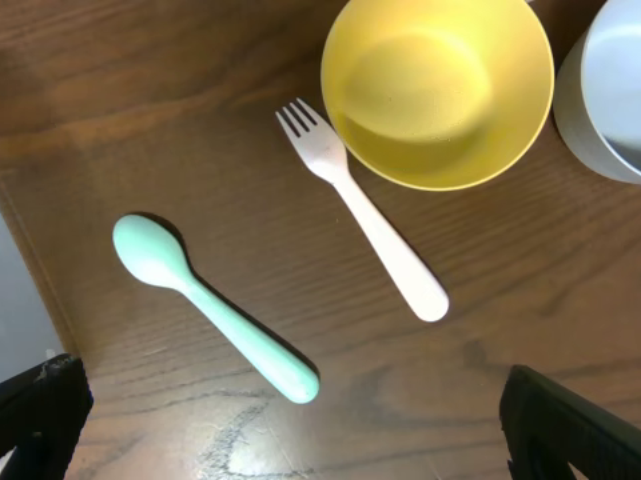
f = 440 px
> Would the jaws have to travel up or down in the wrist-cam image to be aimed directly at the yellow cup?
up
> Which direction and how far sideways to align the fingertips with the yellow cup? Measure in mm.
91 mm right
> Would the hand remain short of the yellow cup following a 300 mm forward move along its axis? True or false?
false
